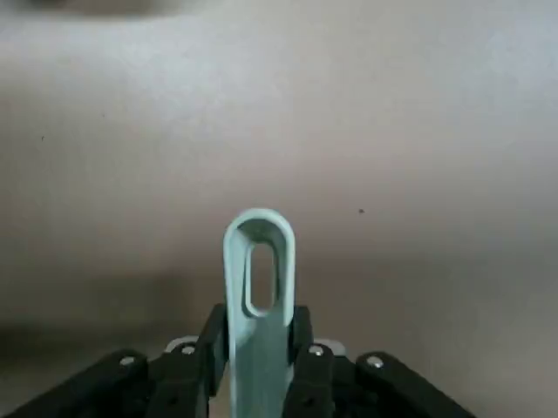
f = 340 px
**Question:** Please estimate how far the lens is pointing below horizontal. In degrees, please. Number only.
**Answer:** 86

